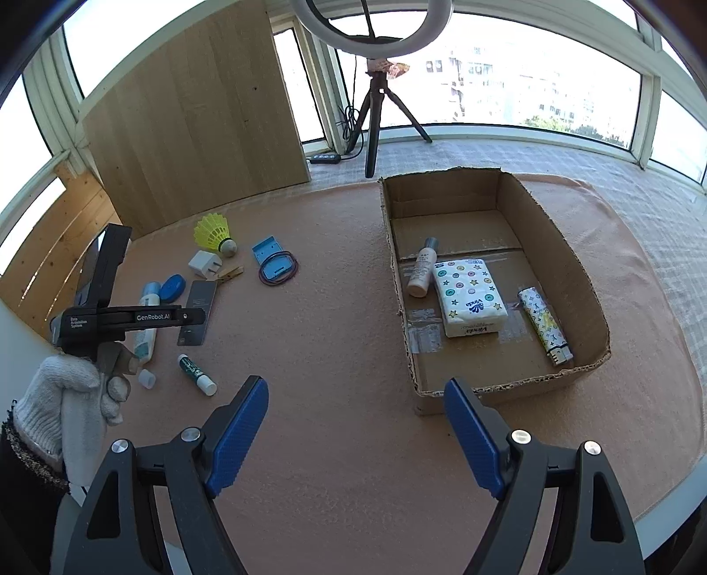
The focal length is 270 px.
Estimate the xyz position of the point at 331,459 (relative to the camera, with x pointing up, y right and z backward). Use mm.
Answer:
(-125, -19, -196)

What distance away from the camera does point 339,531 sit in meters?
0.16

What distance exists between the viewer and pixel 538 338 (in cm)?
20.9

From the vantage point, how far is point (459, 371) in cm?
21.1

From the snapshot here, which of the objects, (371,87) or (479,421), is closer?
(479,421)

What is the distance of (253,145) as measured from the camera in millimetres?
409

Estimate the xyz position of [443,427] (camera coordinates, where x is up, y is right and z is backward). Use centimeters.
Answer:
(-9.6, 7.1, -19.5)

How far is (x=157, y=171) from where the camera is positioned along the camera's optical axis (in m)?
0.43

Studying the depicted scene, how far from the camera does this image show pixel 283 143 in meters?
0.41

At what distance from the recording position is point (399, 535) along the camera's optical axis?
0.15 meters

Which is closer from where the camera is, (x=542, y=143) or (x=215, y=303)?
(x=215, y=303)

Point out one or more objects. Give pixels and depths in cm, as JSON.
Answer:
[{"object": "small bottle", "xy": [422, 274], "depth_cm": 25.4}]

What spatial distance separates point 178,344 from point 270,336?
14.4 centimetres

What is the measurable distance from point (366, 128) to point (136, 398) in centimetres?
66.5

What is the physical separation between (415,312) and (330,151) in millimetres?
452

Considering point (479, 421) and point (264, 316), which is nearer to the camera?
point (479, 421)

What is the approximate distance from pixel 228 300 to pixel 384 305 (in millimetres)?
200

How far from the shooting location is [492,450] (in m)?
0.07
